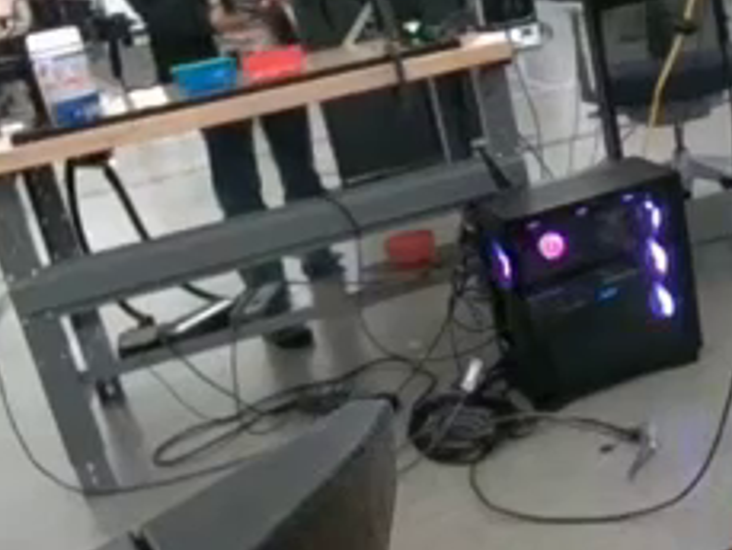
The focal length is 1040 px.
**Need the closer of the surface at (1,343) and the surface at (234,298) to the camera. Format: JSON**
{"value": "surface at (234,298)"}

**Estimate how far from the lens the surface at (295,155) is. Give it in m. Format: JSON**
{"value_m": 2.69}

**Between the surface at (474,503) and the surface at (1,436), which is nearer the lens? Format: JSON**
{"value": "surface at (474,503)"}

**For the log: distance between the surface at (474,503) and the surface at (1,436) (m)? Format: JSON**
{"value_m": 1.32}

**i need the depth for the surface at (493,113)
Give it in m. Format: JSON**
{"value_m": 2.22}

**How distant is the surface at (493,113) from the surface at (234,298) (m)? Format: JSON**
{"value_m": 0.97}

